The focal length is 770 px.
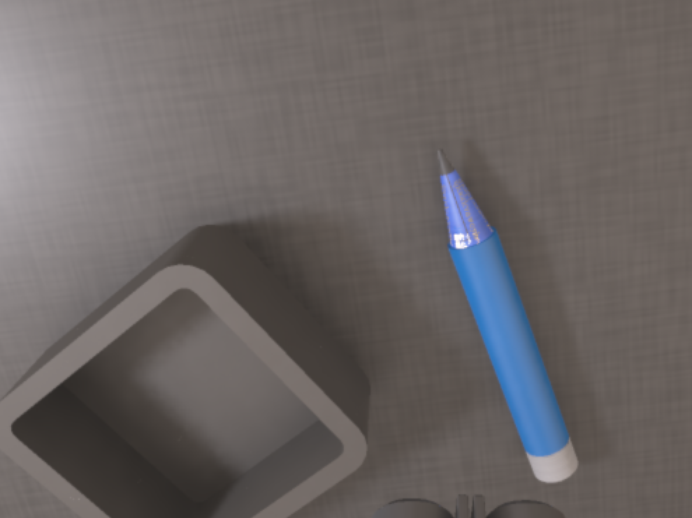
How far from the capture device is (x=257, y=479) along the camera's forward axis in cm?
30.6

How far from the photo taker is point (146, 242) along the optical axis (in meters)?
0.29

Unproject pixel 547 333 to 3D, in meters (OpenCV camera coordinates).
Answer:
(0.078, 0.029, 0.295)

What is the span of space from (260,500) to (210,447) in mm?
40

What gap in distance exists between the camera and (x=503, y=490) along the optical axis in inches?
12.65

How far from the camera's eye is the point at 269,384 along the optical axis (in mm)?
306

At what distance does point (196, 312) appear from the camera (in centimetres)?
29.7

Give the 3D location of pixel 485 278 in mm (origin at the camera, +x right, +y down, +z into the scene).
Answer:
(49, 7, 269)

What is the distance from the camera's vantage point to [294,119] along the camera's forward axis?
0.27 meters

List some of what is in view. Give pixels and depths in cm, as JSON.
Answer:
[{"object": "tray", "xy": [189, 409], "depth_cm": 31.2}, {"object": "marker", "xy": [505, 331], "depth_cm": 27.6}]

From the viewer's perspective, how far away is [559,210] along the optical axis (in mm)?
278

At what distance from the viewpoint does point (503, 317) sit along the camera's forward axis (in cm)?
27.4
